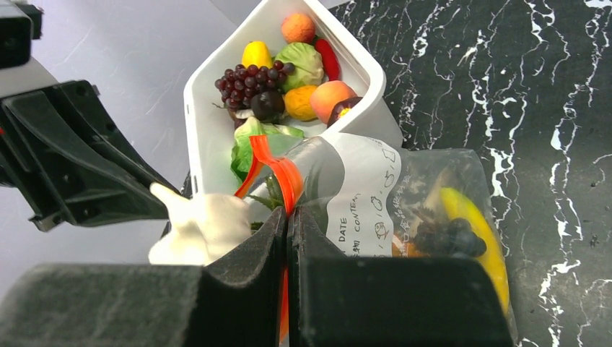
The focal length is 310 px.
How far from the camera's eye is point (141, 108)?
0.760 meters

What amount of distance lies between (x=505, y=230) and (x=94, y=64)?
824 mm

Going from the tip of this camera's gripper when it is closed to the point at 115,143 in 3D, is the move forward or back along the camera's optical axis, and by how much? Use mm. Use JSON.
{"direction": "forward", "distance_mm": 84}

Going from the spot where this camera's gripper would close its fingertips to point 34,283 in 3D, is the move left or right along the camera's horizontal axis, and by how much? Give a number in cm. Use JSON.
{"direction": "left", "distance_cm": 2.0}

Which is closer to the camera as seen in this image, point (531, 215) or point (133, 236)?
point (531, 215)

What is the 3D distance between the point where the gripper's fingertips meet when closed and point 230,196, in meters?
0.060

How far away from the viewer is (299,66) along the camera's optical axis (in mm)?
573

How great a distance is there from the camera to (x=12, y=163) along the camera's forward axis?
0.215 m

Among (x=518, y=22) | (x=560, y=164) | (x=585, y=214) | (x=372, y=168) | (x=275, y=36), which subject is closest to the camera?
(x=372, y=168)

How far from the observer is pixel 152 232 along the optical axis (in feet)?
2.631

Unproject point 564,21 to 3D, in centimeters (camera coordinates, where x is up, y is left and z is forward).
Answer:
(19.6, -32.6, 39.2)

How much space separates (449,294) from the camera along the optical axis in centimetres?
3.1

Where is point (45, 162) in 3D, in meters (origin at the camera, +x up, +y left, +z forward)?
(0.010, 0.182, 0.216)

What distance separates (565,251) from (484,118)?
0.596ft

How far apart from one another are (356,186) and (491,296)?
138 mm

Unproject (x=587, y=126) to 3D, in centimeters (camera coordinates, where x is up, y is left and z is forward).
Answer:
(5.3, -30.1, 33.1)

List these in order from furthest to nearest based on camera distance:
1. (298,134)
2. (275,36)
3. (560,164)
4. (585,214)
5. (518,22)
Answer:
(275,36)
(298,134)
(518,22)
(560,164)
(585,214)

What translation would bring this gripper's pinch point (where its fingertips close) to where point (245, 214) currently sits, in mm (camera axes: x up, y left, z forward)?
(-6, 30, 44)

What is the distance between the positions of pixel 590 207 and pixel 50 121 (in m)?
0.467

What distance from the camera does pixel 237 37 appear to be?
0.631 metres

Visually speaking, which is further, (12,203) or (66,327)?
(12,203)

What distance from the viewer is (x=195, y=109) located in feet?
1.997

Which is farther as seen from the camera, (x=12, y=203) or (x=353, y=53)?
(x=12, y=203)

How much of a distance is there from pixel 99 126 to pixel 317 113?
0.326 metres

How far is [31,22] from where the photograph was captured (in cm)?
20.7

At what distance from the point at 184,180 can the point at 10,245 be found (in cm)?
36.9
